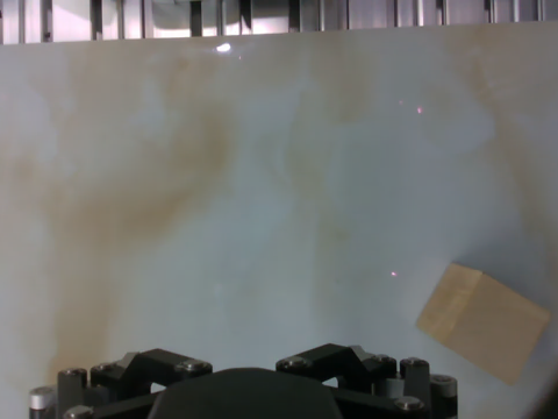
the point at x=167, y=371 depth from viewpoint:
140 mm
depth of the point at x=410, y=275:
431 mm
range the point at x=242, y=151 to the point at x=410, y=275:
169 mm
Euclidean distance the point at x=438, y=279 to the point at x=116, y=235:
262 mm
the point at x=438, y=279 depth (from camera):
433 mm
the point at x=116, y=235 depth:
415 mm
